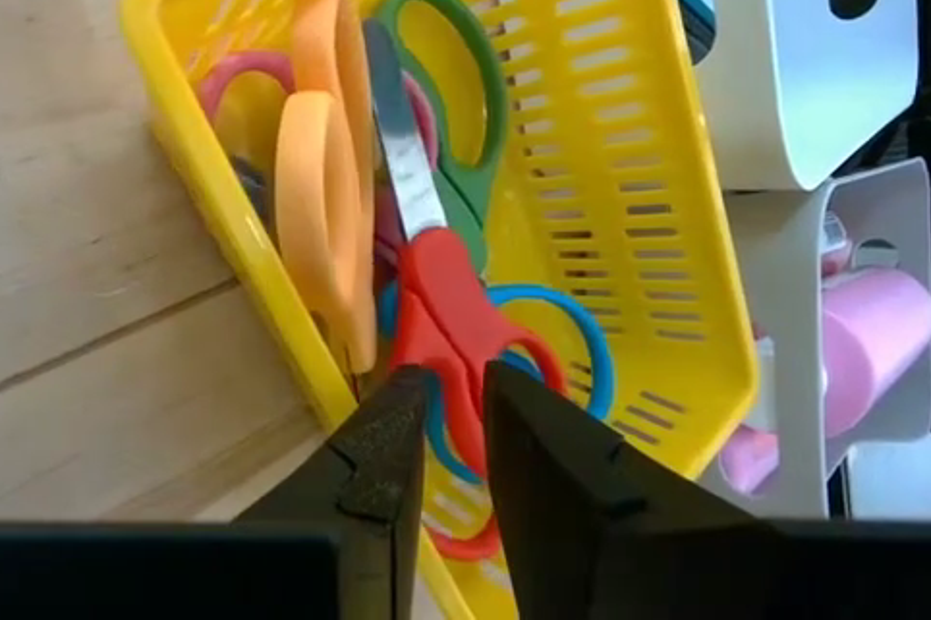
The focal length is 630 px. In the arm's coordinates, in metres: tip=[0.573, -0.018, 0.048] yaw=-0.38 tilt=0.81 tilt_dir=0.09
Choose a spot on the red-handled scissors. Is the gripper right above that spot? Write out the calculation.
Red-handled scissors: pixel (437, 311)
Spot straight below the gripper: (276, 355)
Error right in the picture ~ 0.012 m
Error up in the picture ~ 0.012 m
Picture right, in the arm's axes = (cos(yaw), sin(yaw)) = (cos(-0.38), sin(-0.38)) = (0.929, -0.371)
Picture up, in the arm's axes = (-sin(yaw), cos(yaw)) = (0.371, 0.929)
Move = error right * picture right + error up * picture up = 0.012 * (0.929, -0.371) + 0.012 * (0.371, 0.929) = (0.016, 0.007) m
New position = tip + move = (0.573, -0.018) + (0.016, 0.007) = (0.589, -0.011) m
Distance to move = sqrt(0.016**2 + 0.007**2) = 0.017 m
Lined up (within 0.02 m)? 0.017 < 0.02, so yes
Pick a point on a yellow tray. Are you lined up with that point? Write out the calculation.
Yellow tray: pixel (620, 176)
Spot straight below the gripper: (276, 355)
Error right in the picture ~ 0.084 m
Error up in the picture ~ 0.046 m
Picture right, in the arm's axes = (cos(yaw), sin(yaw)) = (cos(-0.38), sin(-0.38)) = (0.929, -0.371)
Picture up, in the arm's axes = (-sin(yaw), cos(yaw)) = (0.371, 0.929)
Move = error right * picture right + error up * picture up = 0.084 * (0.929, -0.371) + 0.046 * (0.371, 0.929) = (0.095, 0.012) m
New position = tip + move = (0.573, -0.018) + (0.095, 0.012) = (0.668, -0.006) m
Distance to move = sqrt(0.095**2 + 0.012**2) = 0.096 m
Lined up (within 0.02 m)? 0.096 >= 0.02, so no
